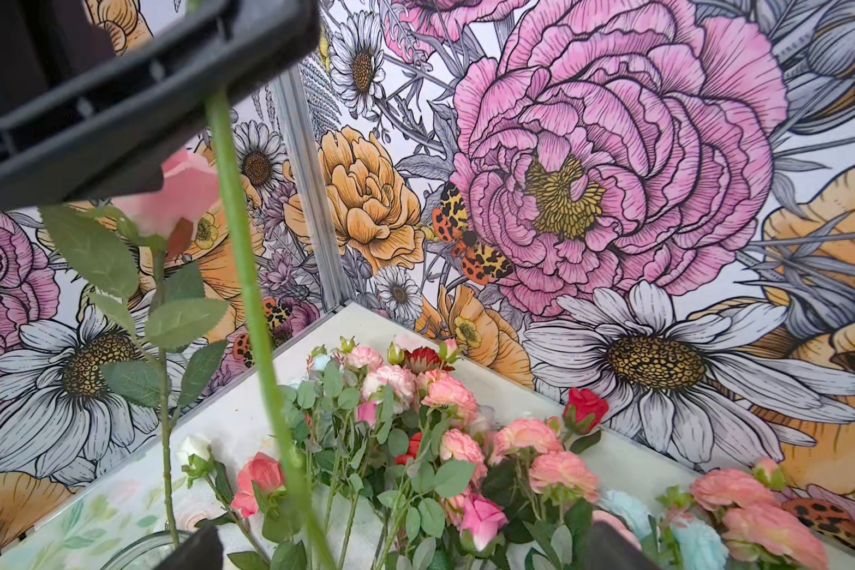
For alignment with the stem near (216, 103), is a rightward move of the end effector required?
No
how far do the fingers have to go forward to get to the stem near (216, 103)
0.025m
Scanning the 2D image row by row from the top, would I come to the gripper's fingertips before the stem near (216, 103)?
No
